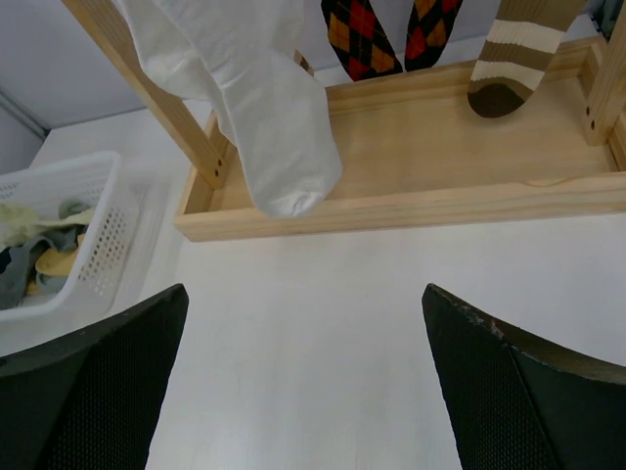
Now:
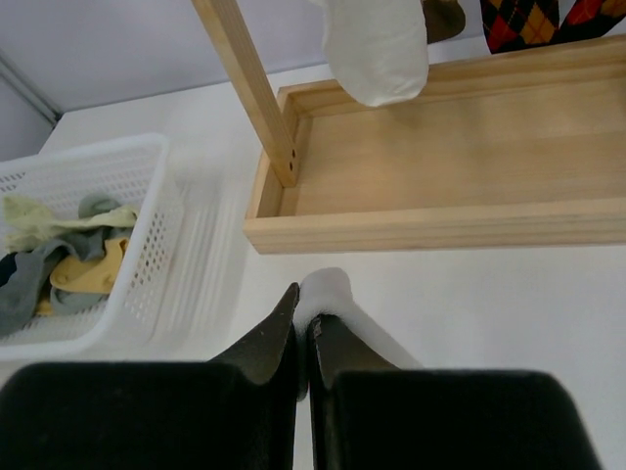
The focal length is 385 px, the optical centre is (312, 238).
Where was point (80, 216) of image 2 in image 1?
[60, 217]
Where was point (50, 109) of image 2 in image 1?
[40, 127]
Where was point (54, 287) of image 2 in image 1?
[38, 272]
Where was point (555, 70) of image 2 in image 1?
[417, 90]
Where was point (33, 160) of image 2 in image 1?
[23, 173]
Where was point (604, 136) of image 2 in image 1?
[445, 143]
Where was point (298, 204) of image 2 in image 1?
[223, 201]
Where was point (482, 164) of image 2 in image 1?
[357, 166]
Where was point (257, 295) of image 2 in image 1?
[187, 272]
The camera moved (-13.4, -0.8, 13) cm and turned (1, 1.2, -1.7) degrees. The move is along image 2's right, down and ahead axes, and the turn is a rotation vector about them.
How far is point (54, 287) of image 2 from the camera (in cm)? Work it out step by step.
Same point in image 1: (38, 272)
Lens distortion: small
With the camera's turn undone = (38, 272) rotated by (-1, -1.2, 1.7) degrees = (24, 271)
Disparity in x = 24 - 54 = -30 px
Pixels from centre = 24 - 312 = -288 px
Depth = (focal length * move right - pixels from centre * move ahead) / disparity = (385 * (-13.4) - (-288) * 13) / (-30) = (-5159 - (-3744)) / (-30) = -1415 / (-30) = 47.2 cm
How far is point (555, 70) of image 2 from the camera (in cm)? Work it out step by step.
Same point in image 1: (417, 90)
Lens distortion: small
With the camera's turn undone = (417, 90) rotated by (-1, -1.2, 1.7) degrees = (412, 101)
Disparity in x = 412 - 555 = -143 px
Pixels from centre = 412 - 312 = 100 px
Depth = (focal length * move right - pixels from centre * move ahead) / disparity = (385 * (-13.4) - 100 * 13) / (-143) = (-5159 - 1300) / (-143) = -6459 / (-143) = 45.2 cm
